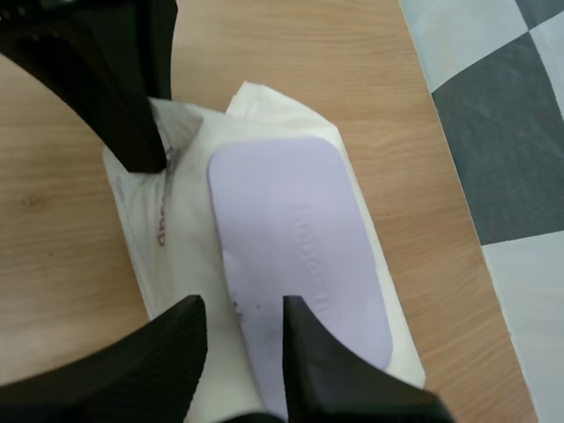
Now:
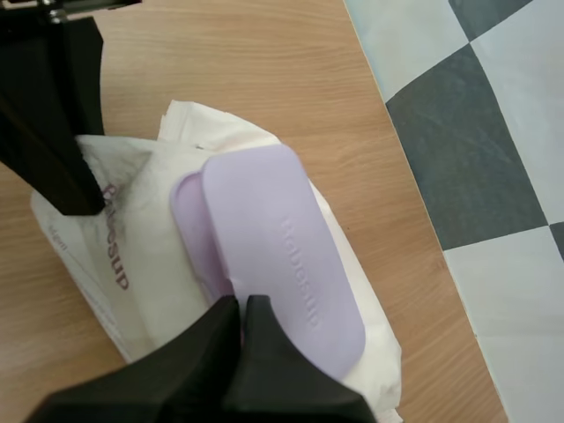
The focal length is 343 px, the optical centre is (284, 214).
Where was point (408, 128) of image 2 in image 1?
[454, 119]
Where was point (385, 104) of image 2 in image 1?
[431, 94]
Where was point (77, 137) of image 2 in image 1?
[149, 99]
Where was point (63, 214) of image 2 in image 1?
[128, 170]
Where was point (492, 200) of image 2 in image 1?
[539, 195]
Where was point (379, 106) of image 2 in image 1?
[425, 95]
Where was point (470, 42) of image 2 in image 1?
[529, 30]
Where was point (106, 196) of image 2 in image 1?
[167, 157]
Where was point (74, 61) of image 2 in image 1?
[153, 26]
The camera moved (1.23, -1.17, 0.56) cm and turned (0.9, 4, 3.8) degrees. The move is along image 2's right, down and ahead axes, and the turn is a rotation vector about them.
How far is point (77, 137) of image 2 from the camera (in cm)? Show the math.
Same point in image 1: (149, 99)
Lens distortion: small
Without the rotation = (149, 99) rotated by (-0.9, -4, -3.8) degrees = (114, 112)
Parallax in x = 114 - 77 = 37 px
Pixels from centre = 114 - 284 = -170 px
Depth = (focal length · move right - pixels from centre · move ahead) / parallax = (343 · 1.23 - (-170) · 0.56) / 37 = (421.89 - (-95.2)) / 37 = 517.09 / 37 = 14.0 cm
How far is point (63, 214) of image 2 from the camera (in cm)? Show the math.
Same point in image 1: (128, 170)
Lens distortion: small
Without the rotation = (128, 170) rotated by (-0.9, -4, -3.8) degrees = (96, 186)
Parallax in x = 96 - 63 = 33 px
Pixels from centre = 96 - 284 = -188 px
Depth = (focal length · move right - pixels from centre · move ahead) / parallax = (343 · 1.23 - (-188) · 0.56) / 33 = (421.89 - (-105.28)) / 33 = 527.17 / 33 = 16.0 cm
